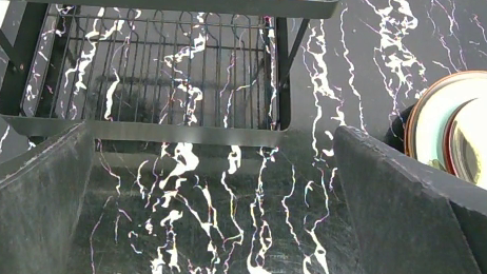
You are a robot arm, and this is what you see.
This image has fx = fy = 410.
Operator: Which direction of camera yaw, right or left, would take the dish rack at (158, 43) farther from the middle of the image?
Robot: Right.
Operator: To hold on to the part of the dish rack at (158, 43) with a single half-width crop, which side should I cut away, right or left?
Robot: Right.
